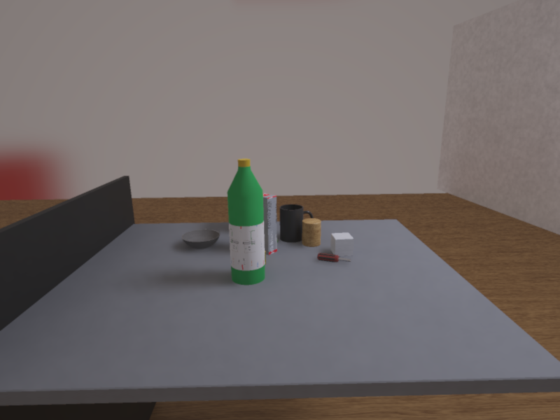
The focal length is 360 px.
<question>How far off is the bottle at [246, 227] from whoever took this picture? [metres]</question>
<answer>Around 0.874 m.</answer>
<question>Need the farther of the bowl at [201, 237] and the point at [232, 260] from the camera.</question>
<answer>The bowl at [201, 237].</answer>
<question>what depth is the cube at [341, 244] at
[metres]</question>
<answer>Around 1.077 m.</answer>
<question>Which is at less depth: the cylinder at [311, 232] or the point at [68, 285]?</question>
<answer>The point at [68, 285].</answer>
